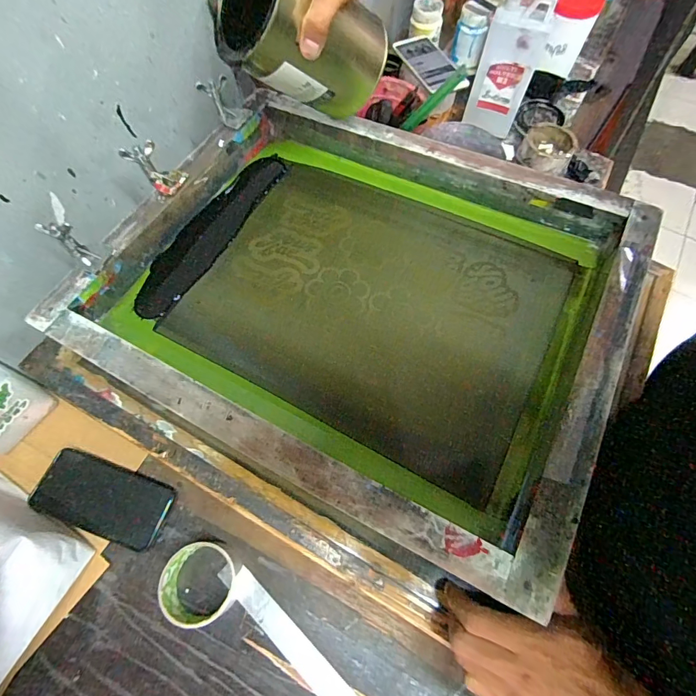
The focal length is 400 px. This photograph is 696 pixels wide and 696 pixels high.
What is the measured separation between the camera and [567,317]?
404 millimetres

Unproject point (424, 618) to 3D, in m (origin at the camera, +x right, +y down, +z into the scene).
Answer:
(0.066, 0.235, 0.350)

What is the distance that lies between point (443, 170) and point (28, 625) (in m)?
0.654

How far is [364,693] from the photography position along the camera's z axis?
44.8 centimetres

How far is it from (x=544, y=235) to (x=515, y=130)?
1.573ft

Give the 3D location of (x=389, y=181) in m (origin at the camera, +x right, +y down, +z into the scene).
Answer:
(0.052, -0.209, 0.505)

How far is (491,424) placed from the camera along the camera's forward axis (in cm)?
36.6

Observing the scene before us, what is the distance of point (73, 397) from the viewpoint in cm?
41.1

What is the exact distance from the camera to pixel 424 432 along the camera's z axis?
369 mm

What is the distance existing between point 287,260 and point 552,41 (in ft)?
2.485

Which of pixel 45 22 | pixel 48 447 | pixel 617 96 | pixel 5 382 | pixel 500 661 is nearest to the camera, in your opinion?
pixel 500 661

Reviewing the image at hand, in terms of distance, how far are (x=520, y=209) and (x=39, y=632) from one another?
0.697 m

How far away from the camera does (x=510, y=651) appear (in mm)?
296

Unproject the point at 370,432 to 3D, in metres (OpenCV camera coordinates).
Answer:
(0.020, 0.077, 0.368)

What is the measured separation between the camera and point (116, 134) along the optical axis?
20.73 inches

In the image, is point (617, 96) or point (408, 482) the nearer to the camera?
point (408, 482)

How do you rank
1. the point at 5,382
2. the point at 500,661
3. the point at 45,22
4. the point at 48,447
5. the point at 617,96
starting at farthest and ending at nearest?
the point at 617,96 → the point at 48,447 → the point at 5,382 → the point at 45,22 → the point at 500,661

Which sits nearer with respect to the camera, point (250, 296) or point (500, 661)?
point (500, 661)

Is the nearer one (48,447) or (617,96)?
(48,447)

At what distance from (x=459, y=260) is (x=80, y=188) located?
0.483 m

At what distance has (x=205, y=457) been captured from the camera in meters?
0.397

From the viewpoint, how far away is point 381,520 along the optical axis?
11.64 inches

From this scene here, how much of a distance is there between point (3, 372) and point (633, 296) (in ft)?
2.293
